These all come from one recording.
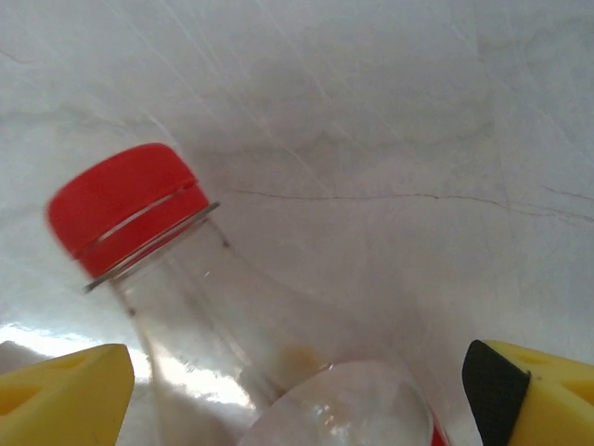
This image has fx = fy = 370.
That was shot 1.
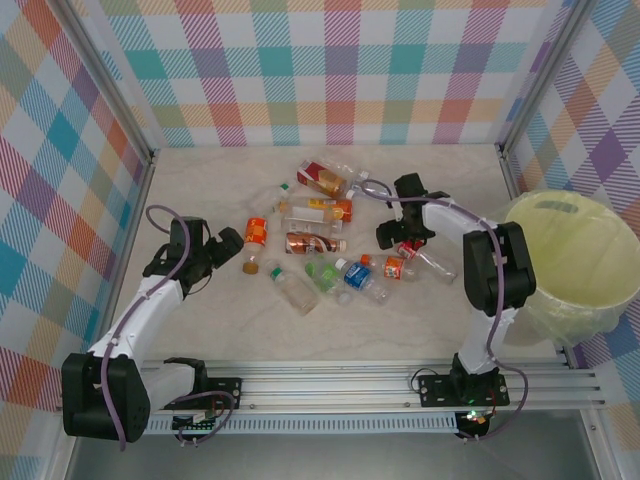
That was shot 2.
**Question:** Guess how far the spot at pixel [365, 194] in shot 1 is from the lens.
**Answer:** About 110 millimetres from the camera.

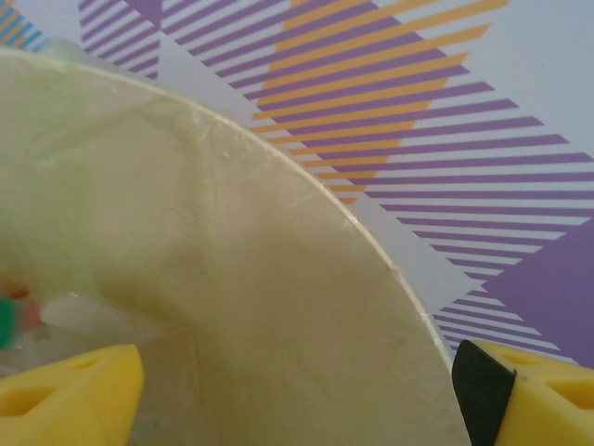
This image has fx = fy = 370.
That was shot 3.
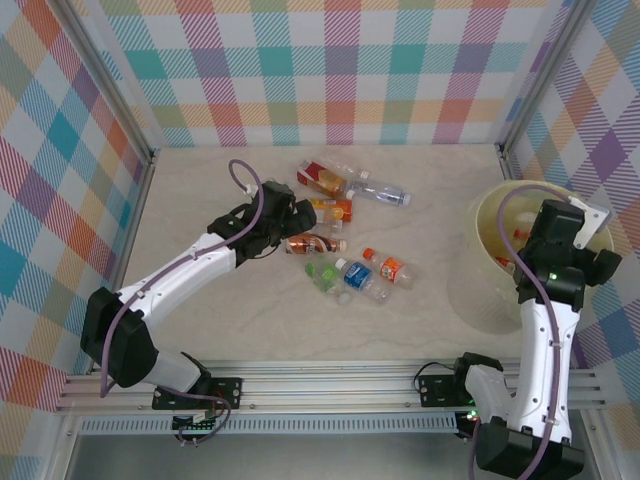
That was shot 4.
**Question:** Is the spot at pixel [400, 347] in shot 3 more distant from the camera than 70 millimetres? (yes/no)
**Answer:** Yes

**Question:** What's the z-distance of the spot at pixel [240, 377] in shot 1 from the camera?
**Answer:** Depth: 112 millimetres.

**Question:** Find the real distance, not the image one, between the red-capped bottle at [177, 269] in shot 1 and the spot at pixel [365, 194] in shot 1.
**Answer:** Best guess: 61 millimetres.

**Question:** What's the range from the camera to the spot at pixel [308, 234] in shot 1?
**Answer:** 112 millimetres.

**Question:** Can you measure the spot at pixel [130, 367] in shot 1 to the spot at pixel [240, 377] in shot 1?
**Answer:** 34 millimetres

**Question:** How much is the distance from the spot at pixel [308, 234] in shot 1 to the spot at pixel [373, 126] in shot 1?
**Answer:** 37 millimetres

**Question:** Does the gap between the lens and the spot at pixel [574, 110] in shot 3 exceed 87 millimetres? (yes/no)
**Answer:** Yes

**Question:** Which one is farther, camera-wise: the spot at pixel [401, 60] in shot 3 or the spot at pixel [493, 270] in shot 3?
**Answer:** The spot at pixel [493, 270] in shot 3 is more distant.

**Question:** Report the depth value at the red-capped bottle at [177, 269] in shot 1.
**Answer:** Roughly 110 millimetres from the viewpoint.

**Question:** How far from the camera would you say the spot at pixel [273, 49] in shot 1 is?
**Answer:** Roughly 103 millimetres.

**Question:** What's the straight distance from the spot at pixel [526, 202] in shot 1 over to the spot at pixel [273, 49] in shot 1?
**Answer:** Straight line: 89 millimetres.

